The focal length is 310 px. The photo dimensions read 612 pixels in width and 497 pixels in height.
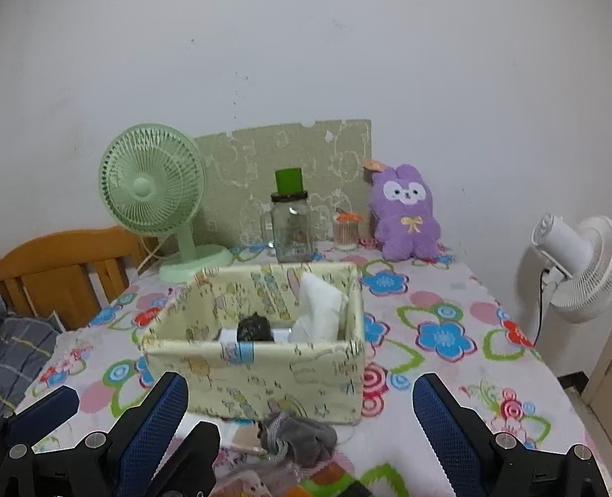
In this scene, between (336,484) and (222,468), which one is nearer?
(336,484)

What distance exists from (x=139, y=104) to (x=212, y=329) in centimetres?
62.2

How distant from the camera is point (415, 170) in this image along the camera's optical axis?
64.6 cm

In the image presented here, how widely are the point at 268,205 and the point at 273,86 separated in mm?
285

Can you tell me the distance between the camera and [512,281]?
2.440 ft

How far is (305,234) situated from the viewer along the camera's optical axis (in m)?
0.592

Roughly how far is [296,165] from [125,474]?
0.682m

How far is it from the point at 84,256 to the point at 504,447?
39.00 inches

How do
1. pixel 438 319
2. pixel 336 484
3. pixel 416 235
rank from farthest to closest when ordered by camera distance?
1. pixel 416 235
2. pixel 438 319
3. pixel 336 484

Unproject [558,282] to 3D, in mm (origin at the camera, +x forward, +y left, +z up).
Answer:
(564, -623, -55)

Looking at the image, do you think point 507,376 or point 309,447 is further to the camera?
point 507,376

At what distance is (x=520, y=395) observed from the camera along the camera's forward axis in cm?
23.8

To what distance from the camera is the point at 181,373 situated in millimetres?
236

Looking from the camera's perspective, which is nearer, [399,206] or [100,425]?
[100,425]

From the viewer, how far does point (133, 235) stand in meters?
0.708

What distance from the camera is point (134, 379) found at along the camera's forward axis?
318mm

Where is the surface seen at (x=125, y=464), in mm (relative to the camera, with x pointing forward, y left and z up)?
(53, 47, -53)

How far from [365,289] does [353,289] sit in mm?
202

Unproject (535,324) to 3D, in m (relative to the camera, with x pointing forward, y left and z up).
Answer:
(0.643, -0.625, -0.180)

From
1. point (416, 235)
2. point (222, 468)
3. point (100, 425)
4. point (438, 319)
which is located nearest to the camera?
point (222, 468)

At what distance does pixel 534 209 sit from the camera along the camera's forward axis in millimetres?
672

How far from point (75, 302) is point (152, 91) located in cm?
70.7

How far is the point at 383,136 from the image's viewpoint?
0.652 m
